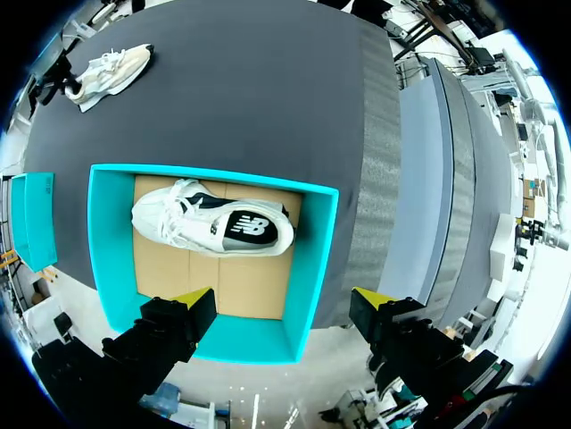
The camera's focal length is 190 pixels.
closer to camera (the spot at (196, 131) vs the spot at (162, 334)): the spot at (162, 334)
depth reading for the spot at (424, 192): 0.60m
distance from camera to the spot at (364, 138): 0.37m
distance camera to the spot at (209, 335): 0.29m
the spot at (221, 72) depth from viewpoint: 0.30m
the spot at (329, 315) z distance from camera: 0.42m
